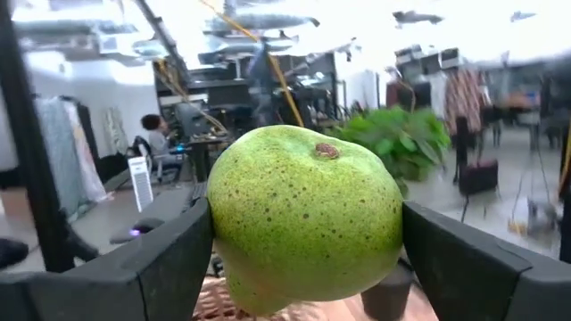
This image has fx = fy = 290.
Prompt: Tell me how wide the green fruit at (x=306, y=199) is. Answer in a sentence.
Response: The estimated width of the green fruit at (x=306, y=199) is 0.065 m.

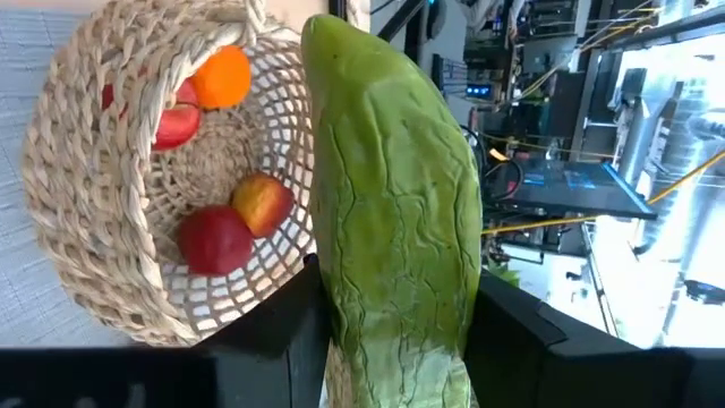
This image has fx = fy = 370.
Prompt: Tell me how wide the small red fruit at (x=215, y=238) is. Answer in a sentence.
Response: The estimated width of the small red fruit at (x=215, y=238) is 0.075 m.

